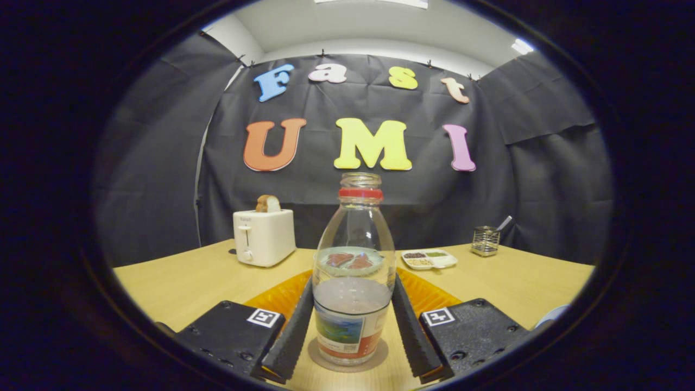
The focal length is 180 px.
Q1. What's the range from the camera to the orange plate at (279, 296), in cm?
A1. 9.3

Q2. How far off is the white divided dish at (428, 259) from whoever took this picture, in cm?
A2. 43.8

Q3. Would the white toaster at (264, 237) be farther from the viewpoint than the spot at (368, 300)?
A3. Yes.

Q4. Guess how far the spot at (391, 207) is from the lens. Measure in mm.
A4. 707

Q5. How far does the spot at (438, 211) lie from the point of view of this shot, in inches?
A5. 28.4

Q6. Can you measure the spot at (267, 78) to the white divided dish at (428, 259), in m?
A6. 1.324

